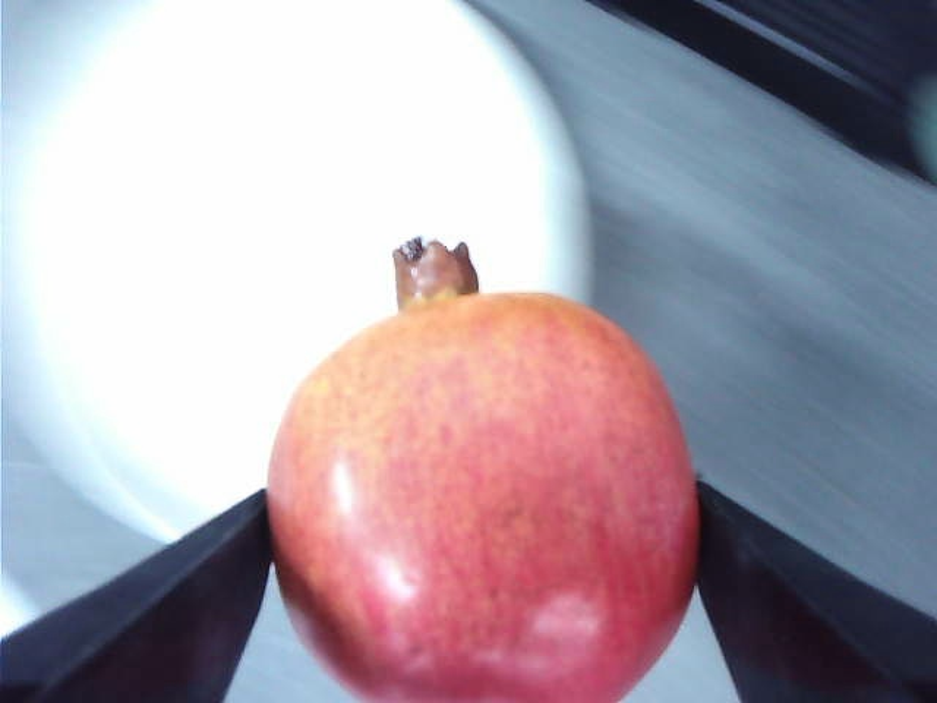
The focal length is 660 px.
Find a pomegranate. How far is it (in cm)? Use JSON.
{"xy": [483, 491], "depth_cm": 9.1}
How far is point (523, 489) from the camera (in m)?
0.092
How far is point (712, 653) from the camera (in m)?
0.202
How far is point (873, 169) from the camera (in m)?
0.203
